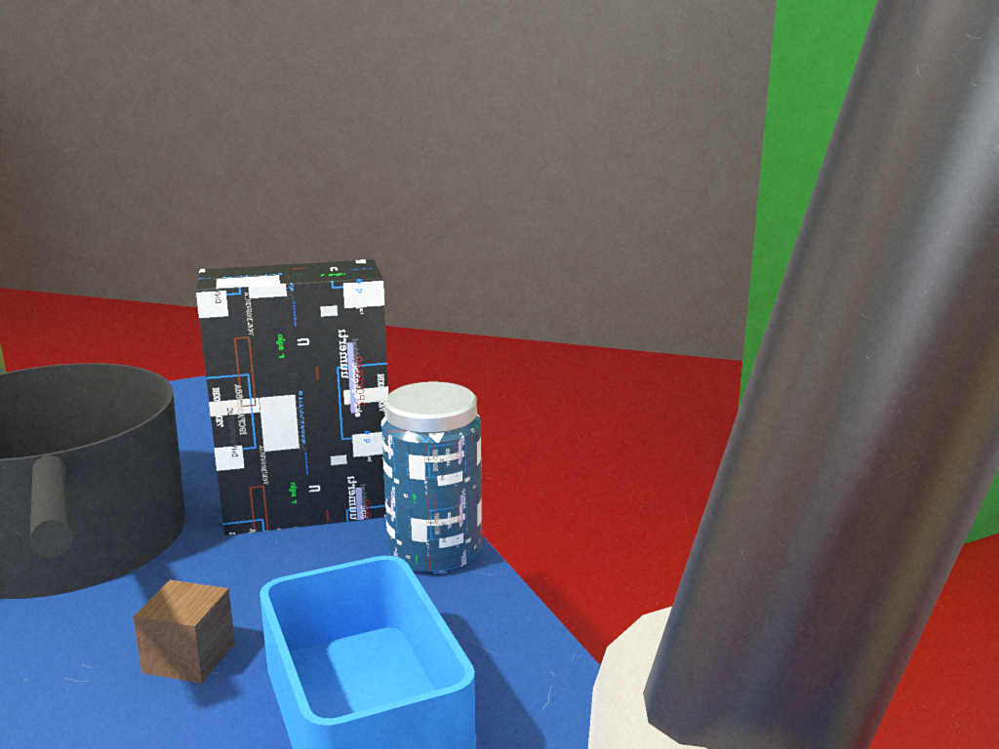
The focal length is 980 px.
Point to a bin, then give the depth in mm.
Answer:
[366,660], 654 mm

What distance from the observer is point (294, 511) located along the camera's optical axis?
0.819m

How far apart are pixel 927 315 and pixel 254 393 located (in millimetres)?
642

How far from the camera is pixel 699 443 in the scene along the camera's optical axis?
94.75 inches

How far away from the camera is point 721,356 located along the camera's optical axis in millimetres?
2975

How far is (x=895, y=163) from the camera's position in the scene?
0.648 feet

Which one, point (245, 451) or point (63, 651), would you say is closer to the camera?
point (63, 651)

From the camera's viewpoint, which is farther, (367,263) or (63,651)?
(367,263)

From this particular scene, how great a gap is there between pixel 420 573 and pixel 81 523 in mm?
255

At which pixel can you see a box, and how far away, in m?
(296, 392), 0.783 m

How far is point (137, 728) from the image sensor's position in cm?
59.8

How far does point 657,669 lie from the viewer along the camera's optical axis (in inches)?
10.71

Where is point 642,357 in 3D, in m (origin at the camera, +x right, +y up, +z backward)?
(0.437, 0.052, -2.989)

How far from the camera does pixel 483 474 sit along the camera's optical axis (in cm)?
224.9

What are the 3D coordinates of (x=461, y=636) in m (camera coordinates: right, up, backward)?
(-0.026, -0.183, -0.684)

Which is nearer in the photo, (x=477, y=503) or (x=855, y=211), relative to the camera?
(x=855, y=211)

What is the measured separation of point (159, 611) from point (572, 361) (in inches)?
93.34

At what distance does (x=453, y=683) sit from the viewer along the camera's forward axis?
23.04 inches

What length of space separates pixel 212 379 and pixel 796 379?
61.7cm
